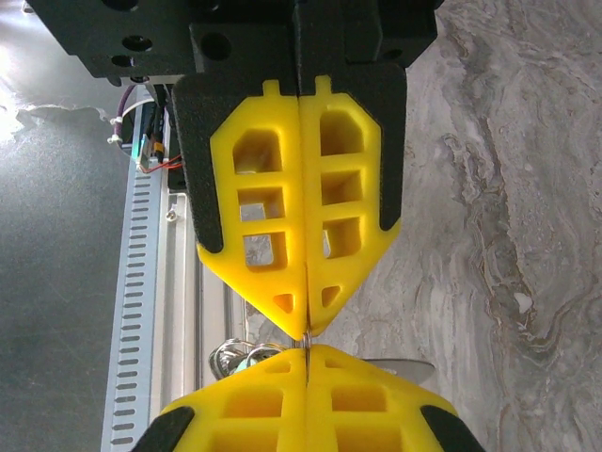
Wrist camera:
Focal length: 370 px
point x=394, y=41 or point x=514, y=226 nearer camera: point x=394, y=41
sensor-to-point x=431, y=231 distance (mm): 417
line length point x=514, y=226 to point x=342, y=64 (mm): 419
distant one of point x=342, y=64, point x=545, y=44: point x=545, y=44
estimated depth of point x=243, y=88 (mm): 76
